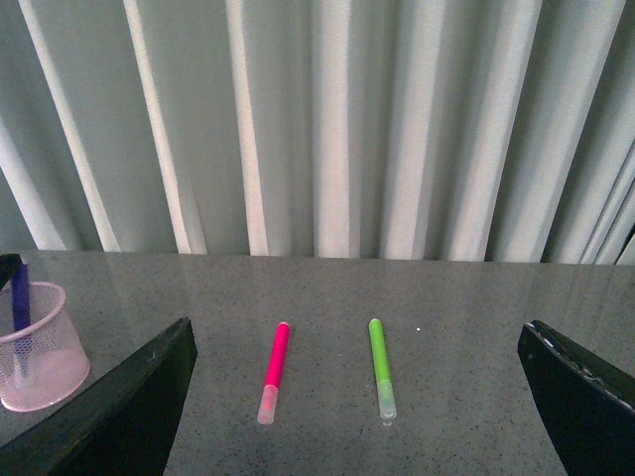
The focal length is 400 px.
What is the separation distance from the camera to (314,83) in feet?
1.759

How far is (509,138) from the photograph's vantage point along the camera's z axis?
53.2 centimetres

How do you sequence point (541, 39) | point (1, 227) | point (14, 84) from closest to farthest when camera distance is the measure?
point (541, 39) < point (14, 84) < point (1, 227)

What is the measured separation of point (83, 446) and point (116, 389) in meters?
0.012

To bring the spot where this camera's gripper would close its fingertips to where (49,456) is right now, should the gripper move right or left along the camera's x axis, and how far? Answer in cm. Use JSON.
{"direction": "left", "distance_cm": 4.8}

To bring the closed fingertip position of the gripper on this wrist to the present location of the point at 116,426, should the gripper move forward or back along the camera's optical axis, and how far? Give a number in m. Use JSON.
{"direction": "back", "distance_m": 0.032}

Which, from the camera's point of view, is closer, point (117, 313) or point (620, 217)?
point (117, 313)

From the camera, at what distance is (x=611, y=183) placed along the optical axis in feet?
1.836

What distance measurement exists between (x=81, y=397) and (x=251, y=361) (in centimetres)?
40.1

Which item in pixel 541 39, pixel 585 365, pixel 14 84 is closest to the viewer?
pixel 585 365

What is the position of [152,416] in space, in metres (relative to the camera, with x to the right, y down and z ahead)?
(-0.034, 0.035, 0.080)

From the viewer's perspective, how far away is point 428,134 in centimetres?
53.6

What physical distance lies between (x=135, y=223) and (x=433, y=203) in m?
0.497

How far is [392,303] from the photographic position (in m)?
0.548

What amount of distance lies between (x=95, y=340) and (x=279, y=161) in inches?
13.65

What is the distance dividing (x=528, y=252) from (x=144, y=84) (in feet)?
2.046

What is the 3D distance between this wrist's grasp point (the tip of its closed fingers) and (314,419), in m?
0.323

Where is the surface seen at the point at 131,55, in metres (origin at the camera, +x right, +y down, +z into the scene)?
(-0.260, -0.262, 0.545)

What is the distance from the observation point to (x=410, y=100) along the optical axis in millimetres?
525

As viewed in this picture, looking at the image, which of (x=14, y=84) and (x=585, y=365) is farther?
(x=14, y=84)

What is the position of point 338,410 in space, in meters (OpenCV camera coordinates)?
(0.021, 0.168, 0.395)

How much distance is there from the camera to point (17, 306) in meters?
0.394

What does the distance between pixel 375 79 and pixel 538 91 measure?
0.219 m

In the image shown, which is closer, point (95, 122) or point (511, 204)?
point (95, 122)

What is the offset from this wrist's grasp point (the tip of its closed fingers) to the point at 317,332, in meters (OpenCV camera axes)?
(-0.008, 0.090, 0.396)

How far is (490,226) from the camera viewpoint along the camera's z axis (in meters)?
0.652

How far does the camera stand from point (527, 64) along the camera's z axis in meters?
0.481
